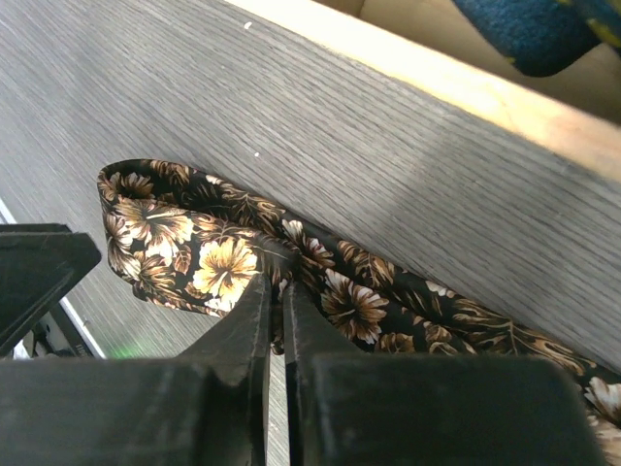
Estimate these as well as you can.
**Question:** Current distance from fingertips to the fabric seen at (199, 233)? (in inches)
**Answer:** 1.4 in

